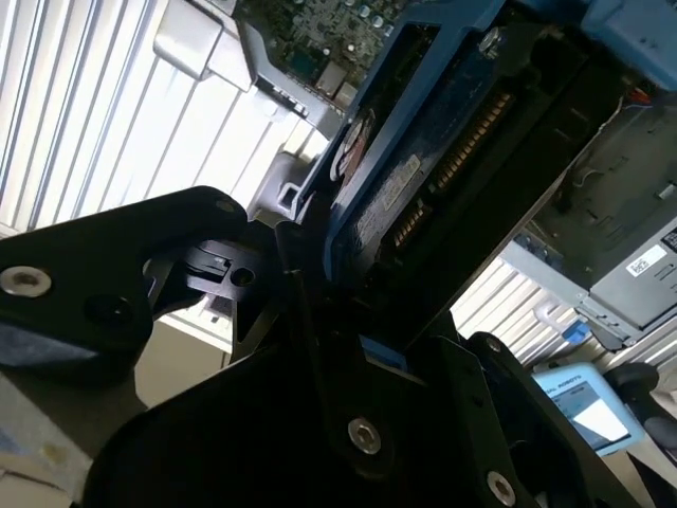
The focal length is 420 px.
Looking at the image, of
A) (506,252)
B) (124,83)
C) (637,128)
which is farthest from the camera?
(124,83)

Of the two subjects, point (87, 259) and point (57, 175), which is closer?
point (87, 259)

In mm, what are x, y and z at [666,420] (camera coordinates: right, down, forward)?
(439, 224, 552)

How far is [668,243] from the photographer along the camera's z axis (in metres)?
0.296

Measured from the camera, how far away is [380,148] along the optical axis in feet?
0.393

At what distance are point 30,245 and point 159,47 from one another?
0.208 m

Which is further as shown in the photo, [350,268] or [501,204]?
[350,268]

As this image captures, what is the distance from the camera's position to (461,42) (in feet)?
0.327

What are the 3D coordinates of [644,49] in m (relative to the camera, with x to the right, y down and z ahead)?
(0.054, -0.035, 0.072)

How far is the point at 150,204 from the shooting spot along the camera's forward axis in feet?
0.316

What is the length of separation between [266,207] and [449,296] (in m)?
0.383

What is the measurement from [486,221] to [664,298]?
319 mm

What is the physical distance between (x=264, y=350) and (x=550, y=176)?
69mm

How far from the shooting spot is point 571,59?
77 millimetres

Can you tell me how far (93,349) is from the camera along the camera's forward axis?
63 mm

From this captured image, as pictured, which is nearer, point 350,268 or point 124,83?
point 350,268

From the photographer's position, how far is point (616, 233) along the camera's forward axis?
12.70 inches

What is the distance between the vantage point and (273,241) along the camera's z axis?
119 millimetres

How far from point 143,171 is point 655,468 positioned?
1.126m

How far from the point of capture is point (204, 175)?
45.5cm

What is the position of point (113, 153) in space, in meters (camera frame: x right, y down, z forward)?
(-0.240, -0.105, 0.448)

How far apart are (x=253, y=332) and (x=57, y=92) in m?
0.443

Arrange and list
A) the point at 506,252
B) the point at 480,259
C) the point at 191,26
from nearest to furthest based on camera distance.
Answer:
1. the point at 480,259
2. the point at 191,26
3. the point at 506,252
